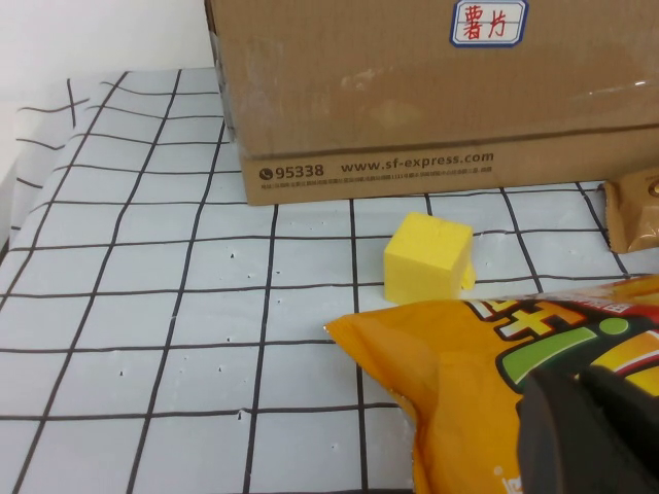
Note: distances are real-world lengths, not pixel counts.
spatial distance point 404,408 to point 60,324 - 19.2 cm
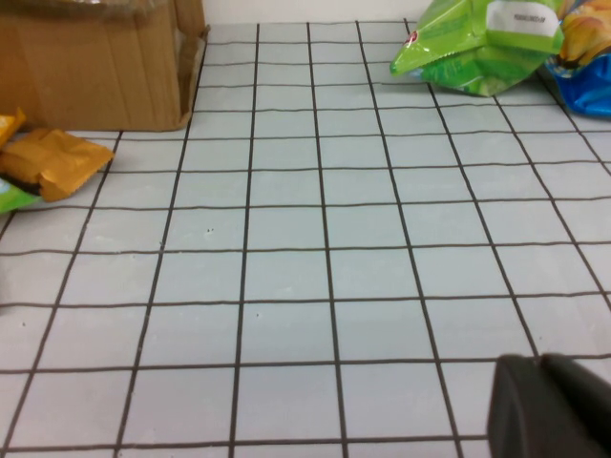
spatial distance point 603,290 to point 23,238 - 34.1 cm
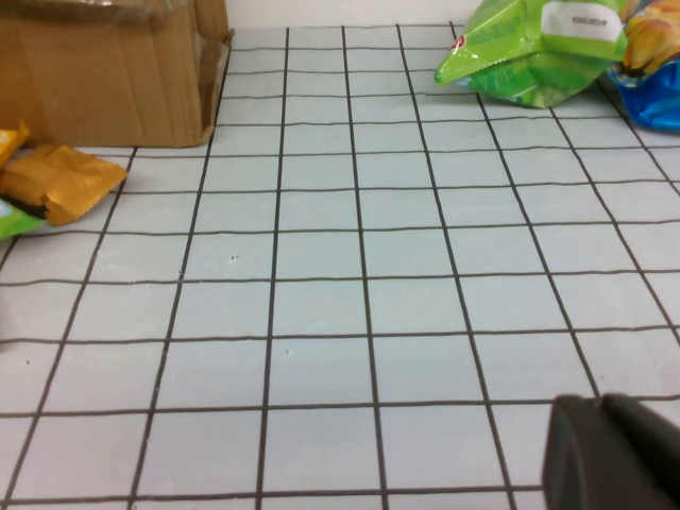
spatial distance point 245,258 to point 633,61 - 31.9 cm
